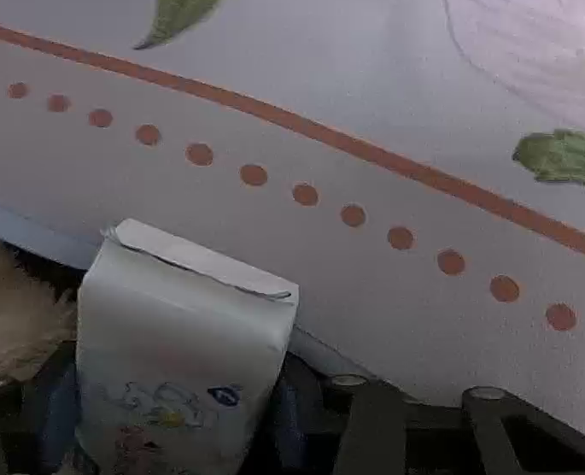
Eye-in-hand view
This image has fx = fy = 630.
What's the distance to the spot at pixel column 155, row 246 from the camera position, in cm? 10.6 centimeters.
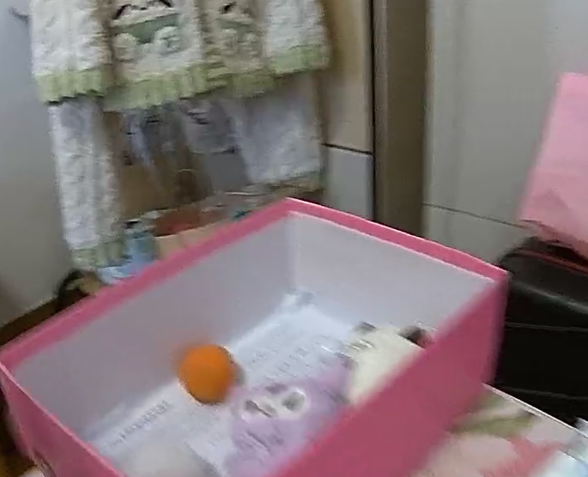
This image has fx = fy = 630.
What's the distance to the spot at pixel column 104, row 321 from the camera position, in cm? 42.9 centimeters.
